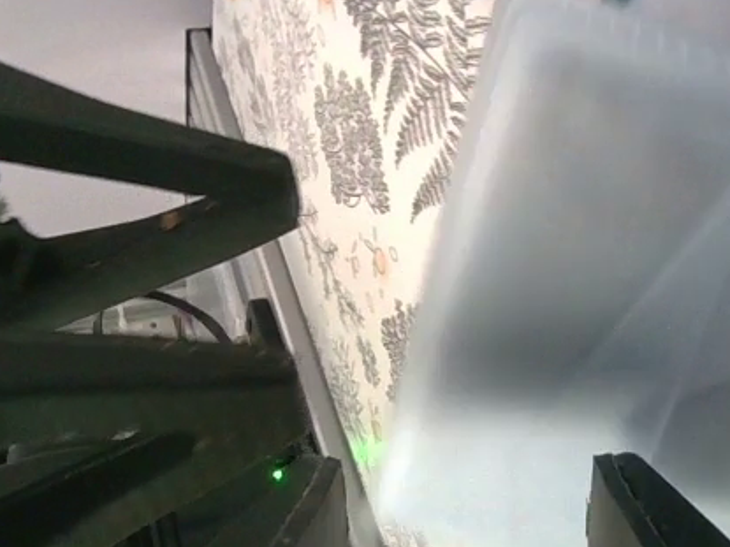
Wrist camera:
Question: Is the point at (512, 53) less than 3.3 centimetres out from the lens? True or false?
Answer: false

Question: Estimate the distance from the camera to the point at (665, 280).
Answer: 7.8 centimetres

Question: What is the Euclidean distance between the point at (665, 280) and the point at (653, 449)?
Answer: 2.6 centimetres

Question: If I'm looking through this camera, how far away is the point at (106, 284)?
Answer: 15.8 centimetres

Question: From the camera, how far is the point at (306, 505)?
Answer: 8.0 centimetres

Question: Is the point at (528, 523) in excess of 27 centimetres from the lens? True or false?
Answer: false

